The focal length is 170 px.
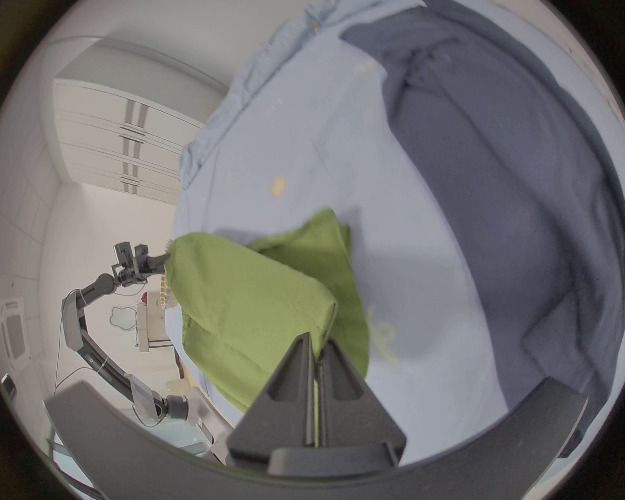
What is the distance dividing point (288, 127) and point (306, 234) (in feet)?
0.664

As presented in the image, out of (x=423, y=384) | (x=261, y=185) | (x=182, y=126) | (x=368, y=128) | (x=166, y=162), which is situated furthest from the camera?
(x=166, y=162)

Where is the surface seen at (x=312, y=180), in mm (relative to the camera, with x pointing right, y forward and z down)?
(1, 189, -82)

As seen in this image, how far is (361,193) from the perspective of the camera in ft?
0.490

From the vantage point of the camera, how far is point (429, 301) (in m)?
0.104

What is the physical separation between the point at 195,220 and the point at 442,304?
0.622 metres

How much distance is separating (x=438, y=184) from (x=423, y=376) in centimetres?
14.7

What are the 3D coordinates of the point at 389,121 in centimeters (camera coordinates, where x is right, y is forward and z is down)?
(7.8, 13.5, -12.9)

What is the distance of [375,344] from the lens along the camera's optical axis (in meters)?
0.121

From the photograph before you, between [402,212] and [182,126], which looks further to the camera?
[182,126]

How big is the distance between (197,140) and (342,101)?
0.858m

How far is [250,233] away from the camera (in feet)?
0.817

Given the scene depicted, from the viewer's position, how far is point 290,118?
0.799 feet

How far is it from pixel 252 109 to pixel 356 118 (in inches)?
14.95

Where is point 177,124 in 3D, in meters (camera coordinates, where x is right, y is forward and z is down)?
(-1.015, 0.875, -0.951)

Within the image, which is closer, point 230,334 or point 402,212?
point 402,212

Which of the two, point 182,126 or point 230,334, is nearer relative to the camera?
point 230,334

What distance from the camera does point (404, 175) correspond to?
12.7 cm

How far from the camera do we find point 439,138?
0.104 m

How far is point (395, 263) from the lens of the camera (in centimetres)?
12.3

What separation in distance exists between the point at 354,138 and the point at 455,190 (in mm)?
117

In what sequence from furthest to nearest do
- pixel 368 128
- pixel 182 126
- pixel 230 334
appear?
1. pixel 182 126
2. pixel 230 334
3. pixel 368 128

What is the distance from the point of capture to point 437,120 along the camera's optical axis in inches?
4.10
